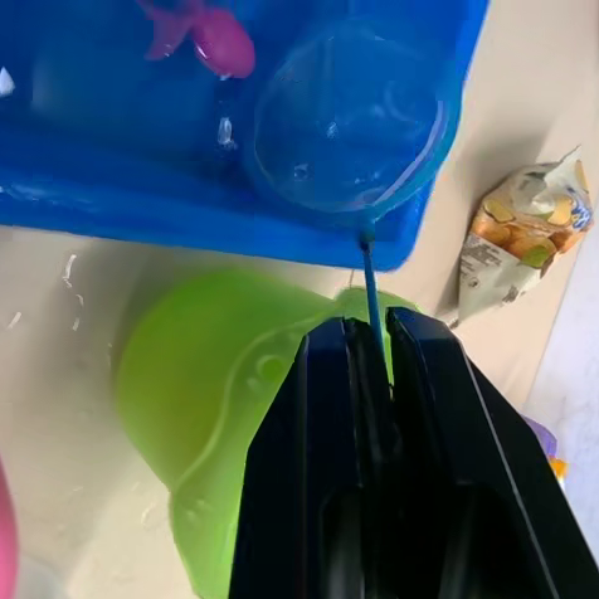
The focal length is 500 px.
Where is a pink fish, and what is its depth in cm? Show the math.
Location: (224, 47)
Edges: (154, 25), (253, 47)
Span in the image = √((253 − 154)² + (47 − 25)²) = 101 px
True span ≈ 3.2 cm
Distance from the camera = focal length × true span / span in the image = 500 × 3.2 / 101 = 15.8 cm
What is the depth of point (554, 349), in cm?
64.2
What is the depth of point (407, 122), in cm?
15.5
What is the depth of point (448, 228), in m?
0.35
